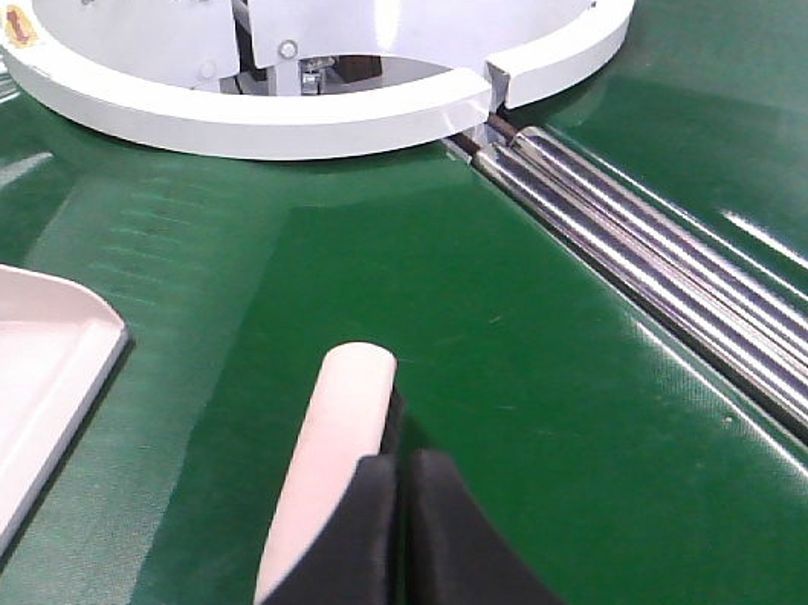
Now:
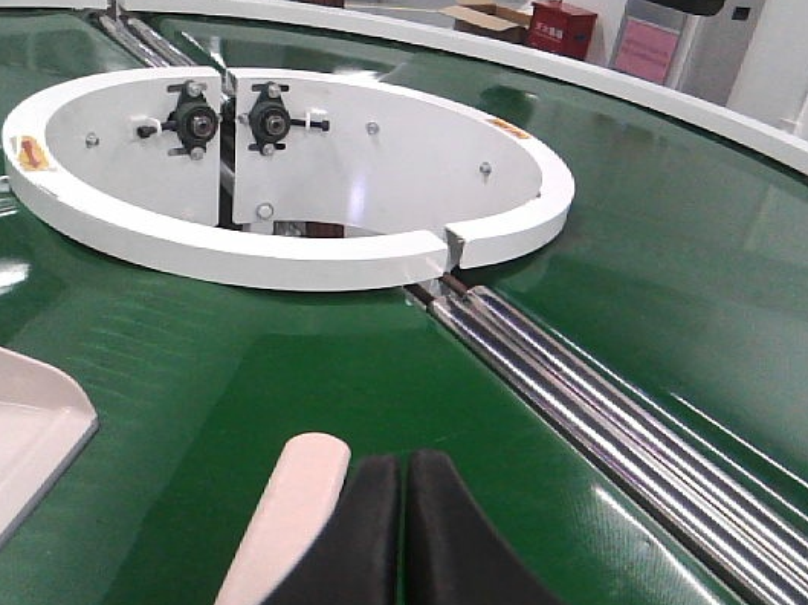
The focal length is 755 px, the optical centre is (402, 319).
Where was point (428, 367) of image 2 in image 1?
[477, 234]
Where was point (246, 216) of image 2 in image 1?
[268, 57]
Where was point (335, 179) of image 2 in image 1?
[360, 4]
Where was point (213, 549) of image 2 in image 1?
[263, 467]
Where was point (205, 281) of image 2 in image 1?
[224, 158]
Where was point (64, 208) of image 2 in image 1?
[61, 90]
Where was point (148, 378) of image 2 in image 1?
[177, 279]
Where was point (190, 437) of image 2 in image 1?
[227, 344]
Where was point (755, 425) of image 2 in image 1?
out of view
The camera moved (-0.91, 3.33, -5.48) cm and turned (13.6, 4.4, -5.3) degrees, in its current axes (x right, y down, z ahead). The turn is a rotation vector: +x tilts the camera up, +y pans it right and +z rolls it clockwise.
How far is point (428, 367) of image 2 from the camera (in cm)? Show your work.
Match in image 1: (477, 234)
Lens distortion: small
Corrected for the turn = (477, 234) rotated by (-13.6, -4.4, 5.3) degrees = (418, 418)
Shift in y = 418 - 367 = 51 px
Pixels from centre = 418 - 319 = 99 px
Depth = (focal length · move down - pixels from centre · move ahead) / shift = (755 · 3.33 - 99 · (-5.48)) / 51 = (2514.15 - (-542.52)) / 51 = 3056.67 / 51 = 59.9 cm
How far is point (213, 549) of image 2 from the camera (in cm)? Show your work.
Match in image 1: (263, 467)
Lens distortion: small
Corrected for the turn = (263, 467) rotated by (-13.6, -4.4, 5.3) degrees = (165, 653)
Shift in y = 653 - 549 = 104 px
Pixels from centre = 653 - 319 = 334 px
Depth = (focal length · move down - pixels from centre · move ahead) / shift = (755 · 3.33 - 334 · (-5.48)) / 104 = (2514.15 - (-1830.32)) / 104 = 4344.47 / 104 = 41.8 cm
